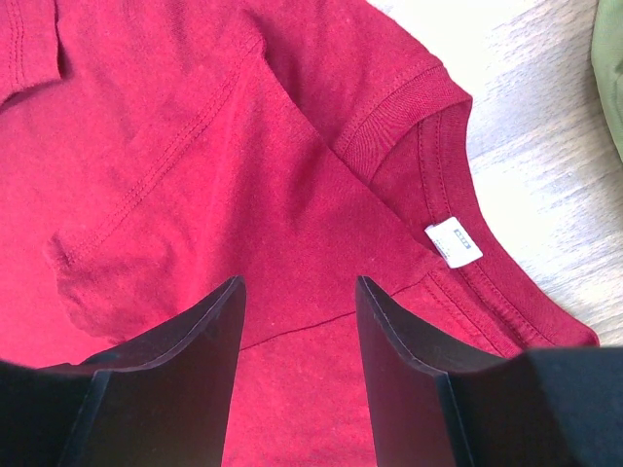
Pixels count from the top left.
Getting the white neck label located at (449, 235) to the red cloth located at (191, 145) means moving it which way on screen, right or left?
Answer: left
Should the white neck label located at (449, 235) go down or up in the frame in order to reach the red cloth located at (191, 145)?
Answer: up
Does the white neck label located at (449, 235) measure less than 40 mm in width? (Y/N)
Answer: Y
